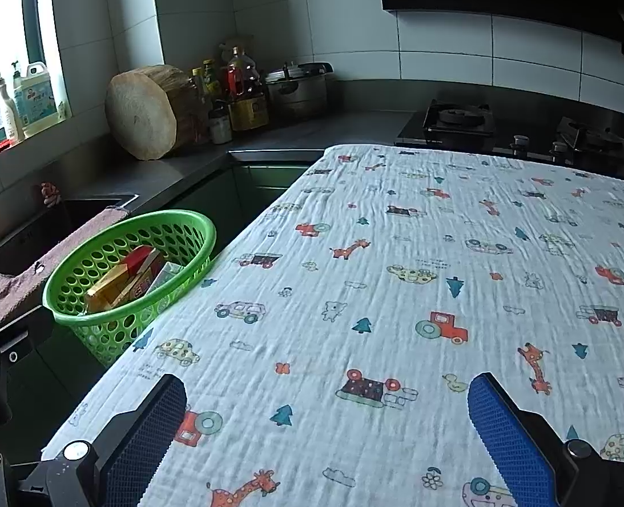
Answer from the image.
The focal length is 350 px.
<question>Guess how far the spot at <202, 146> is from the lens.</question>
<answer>Its depth is about 104.1 centimeters.</answer>
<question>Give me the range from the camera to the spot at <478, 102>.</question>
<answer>105.2 centimeters from the camera.</answer>
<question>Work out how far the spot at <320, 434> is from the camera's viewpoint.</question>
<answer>It's about 21.7 centimeters away.</answer>
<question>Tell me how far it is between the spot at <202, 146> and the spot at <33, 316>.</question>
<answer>Around 99.7 centimeters, point to point.</answer>
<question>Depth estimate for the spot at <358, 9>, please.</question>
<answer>103.6 centimeters from the camera.</answer>
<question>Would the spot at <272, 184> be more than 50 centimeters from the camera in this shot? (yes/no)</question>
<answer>yes</answer>
